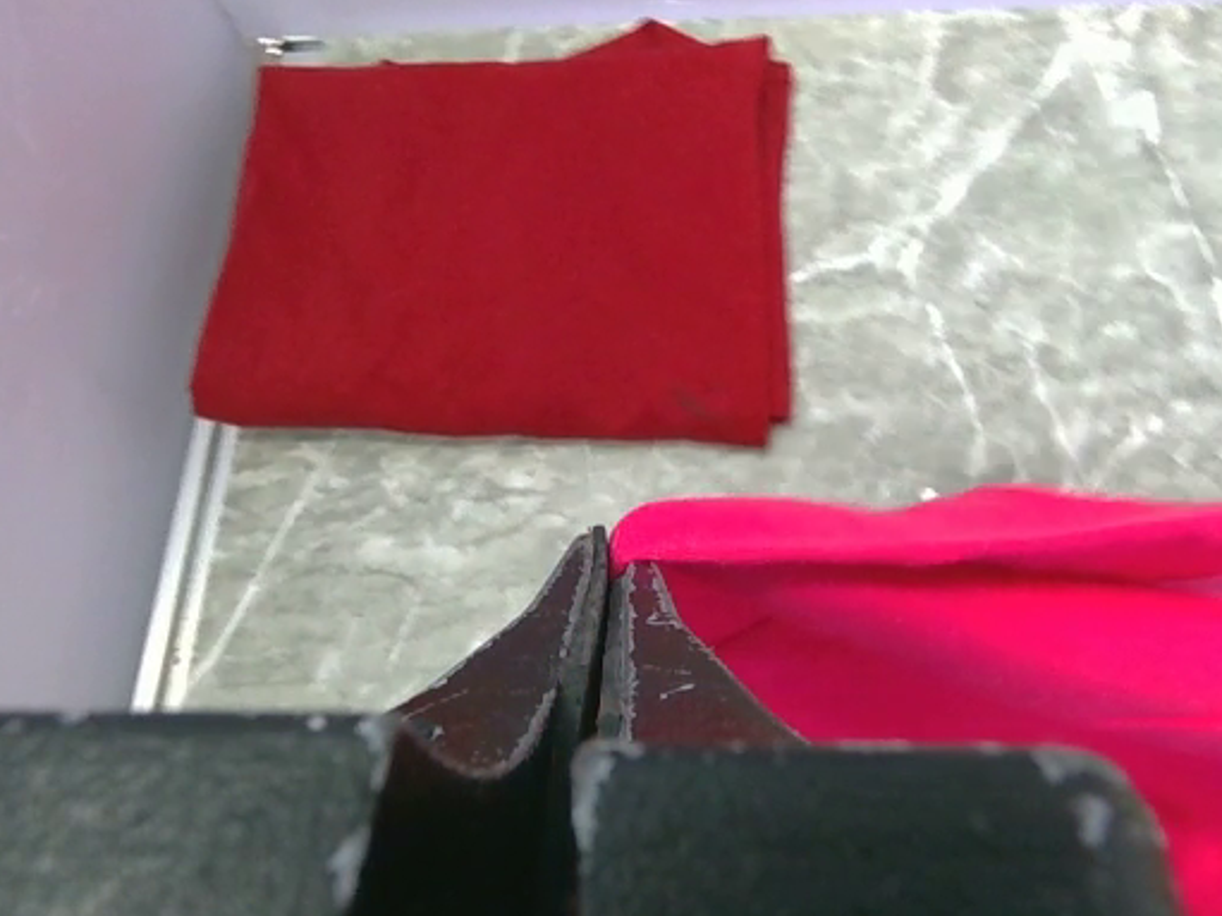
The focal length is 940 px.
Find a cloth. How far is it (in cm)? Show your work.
Position in the image: (479, 247)
Edges: (236, 219), (780, 237)
Size in pixels = √((780 − 236)² + (237 − 219)²) = 544 px
Physical size ≈ 26.8 cm
Depth = focal length × physical size / size in pixels = 940 × 26.8 / 544 = 46.3 cm
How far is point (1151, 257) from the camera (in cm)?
43.6
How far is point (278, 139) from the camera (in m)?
0.479
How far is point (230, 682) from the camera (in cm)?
40.8
